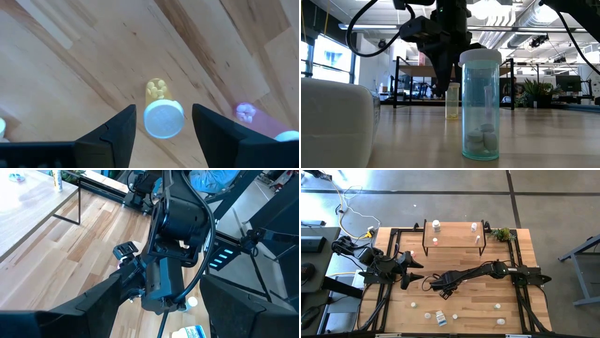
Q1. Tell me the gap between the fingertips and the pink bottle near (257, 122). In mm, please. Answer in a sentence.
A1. Right now, the pink bottle near (257, 122) is 135 mm from the gripper tips.

